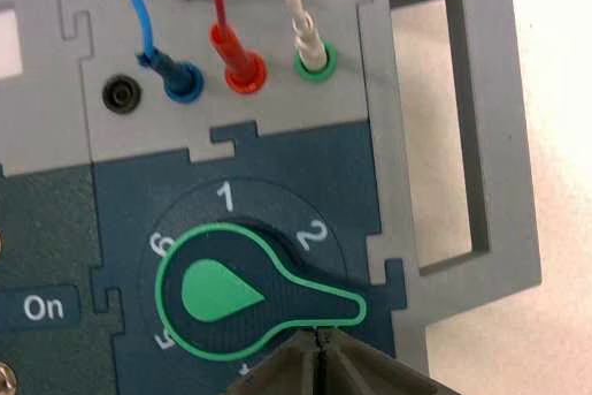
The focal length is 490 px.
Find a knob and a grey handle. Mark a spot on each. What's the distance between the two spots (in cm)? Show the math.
Knob: at (223, 296), depth ≈ 14.4 cm
Grey handle: at (493, 154), depth ≈ 15.0 cm
Offset across the image ≈ 9.3 cm
Depth offset = 15.0 - 14.4 = 0.6 cm
Straight-line distance = √(offset across the image² + depth offset²) = √(9.3² + 0.6²) = 9.3 cm
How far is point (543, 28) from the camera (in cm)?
22.6
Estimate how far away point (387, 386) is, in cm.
9.4
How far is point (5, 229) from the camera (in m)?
0.181
